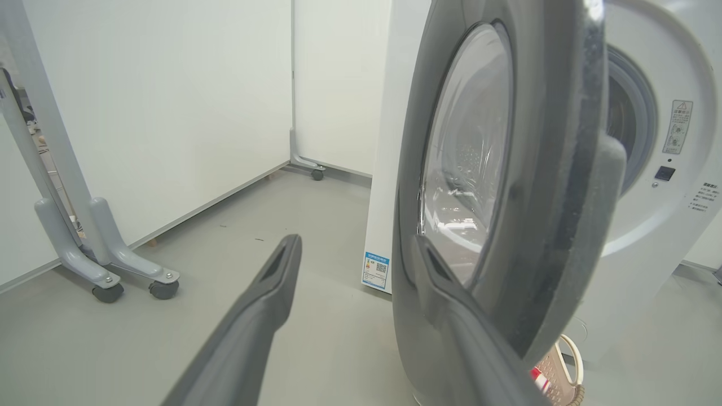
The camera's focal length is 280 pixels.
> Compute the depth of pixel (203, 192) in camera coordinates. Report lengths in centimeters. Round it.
About 93 centimeters.
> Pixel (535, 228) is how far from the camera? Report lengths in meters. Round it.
About 0.11 meters.
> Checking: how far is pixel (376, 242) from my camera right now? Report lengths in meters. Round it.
About 0.67 meters.
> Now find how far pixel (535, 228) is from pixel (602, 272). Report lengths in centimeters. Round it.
About 56 centimeters.
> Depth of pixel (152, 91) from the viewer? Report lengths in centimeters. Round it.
About 69 centimeters.
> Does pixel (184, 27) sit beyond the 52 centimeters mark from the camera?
Yes.
